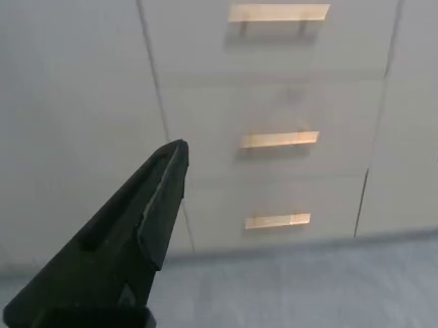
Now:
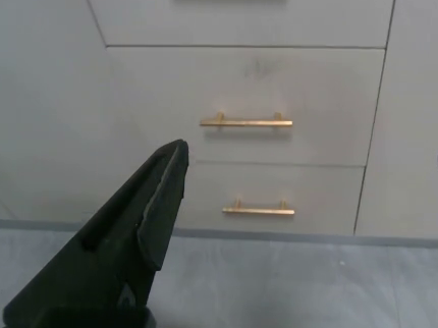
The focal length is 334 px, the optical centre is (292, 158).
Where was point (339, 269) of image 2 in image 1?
[350, 264]
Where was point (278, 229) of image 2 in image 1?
[288, 240]
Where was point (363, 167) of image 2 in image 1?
[365, 172]
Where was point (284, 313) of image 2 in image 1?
[315, 309]
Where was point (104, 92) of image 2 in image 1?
[147, 126]
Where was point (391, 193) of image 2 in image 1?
[385, 190]
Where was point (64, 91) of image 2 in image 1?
[107, 128]
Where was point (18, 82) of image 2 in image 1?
[62, 124]
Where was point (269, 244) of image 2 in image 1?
[283, 255]
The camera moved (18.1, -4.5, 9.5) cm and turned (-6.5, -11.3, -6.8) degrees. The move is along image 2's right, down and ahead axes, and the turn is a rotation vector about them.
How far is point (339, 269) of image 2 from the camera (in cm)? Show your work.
Same point in image 1: (350, 264)
Lens distortion: small
Without the rotation = (350, 264) rotated by (6.5, 11.3, 6.8) degrees = (407, 238)
Shift in x = 407 − 339 = 68 px
Pixels from centre = 407 − 292 = 115 px
Depth = (focal length × move right − pixels from centre × move ahead) ÷ shift = (334 × 18.1 − 115 × 9.5) ÷ 68 = (6045.4 − 1092.5) ÷ 68 = 4952.9 ÷ 68 = 72.8 cm
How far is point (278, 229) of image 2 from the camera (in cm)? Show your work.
Same point in image 1: (288, 240)
Lens distortion: small
Without the rotation = (288, 240) rotated by (6.5, 11.3, 6.8) degrees = (346, 204)
Shift in x = 346 − 278 = 68 px
Pixels from centre = 346 − 292 = 54 px
Depth = (focal length × move right − pixels from centre × move ahead) ÷ shift = (334 × 18.1 − 54 × 9.5) ÷ 68 = (6045.4 − 513) ÷ 68 = 5532.4 ÷ 68 = 81.4 cm
